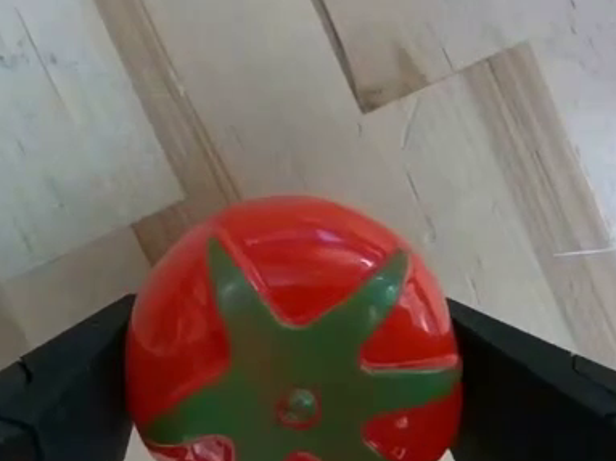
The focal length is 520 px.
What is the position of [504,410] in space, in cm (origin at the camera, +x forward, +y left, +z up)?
(8.0, -2.8, -2.6)

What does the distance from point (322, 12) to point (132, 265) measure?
0.070 metres

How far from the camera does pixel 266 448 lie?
0.234 feet

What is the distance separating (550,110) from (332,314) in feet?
0.289

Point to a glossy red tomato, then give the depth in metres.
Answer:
(290, 360), 0.071 metres

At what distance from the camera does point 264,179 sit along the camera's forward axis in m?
0.116

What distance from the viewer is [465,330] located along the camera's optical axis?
90 millimetres

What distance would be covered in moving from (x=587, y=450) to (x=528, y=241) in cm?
7.0

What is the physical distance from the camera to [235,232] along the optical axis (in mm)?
75

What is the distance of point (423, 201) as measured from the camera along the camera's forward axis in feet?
0.406

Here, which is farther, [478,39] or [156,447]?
[478,39]

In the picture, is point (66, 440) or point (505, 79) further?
point (505, 79)

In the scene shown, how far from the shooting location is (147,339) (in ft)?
0.238

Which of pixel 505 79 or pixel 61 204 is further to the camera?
pixel 505 79

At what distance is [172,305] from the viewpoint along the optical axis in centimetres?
7.2

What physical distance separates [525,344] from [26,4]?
11.5 cm

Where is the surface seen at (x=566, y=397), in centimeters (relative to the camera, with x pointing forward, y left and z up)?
(6.8, -3.1, -2.0)

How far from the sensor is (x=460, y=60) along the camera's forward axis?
125mm
